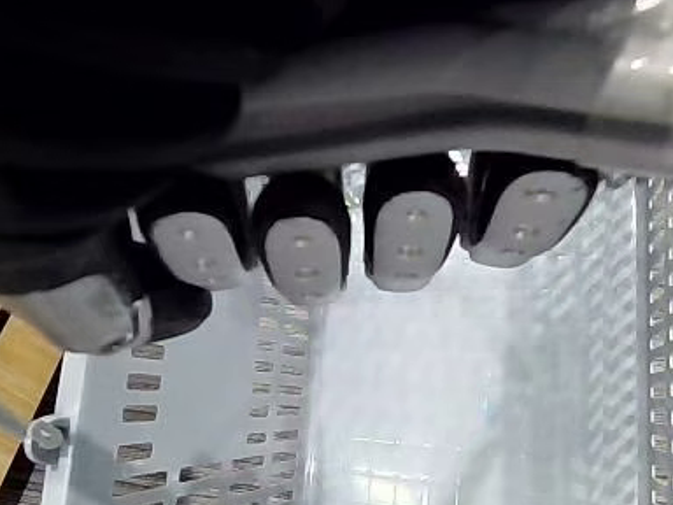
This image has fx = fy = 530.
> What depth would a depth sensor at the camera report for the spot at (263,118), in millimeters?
65
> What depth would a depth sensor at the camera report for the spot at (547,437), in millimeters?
320
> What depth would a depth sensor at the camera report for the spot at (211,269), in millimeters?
92
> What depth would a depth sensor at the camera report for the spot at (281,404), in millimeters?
333
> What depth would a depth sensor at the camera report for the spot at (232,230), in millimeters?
84
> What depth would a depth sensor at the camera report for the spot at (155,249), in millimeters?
88
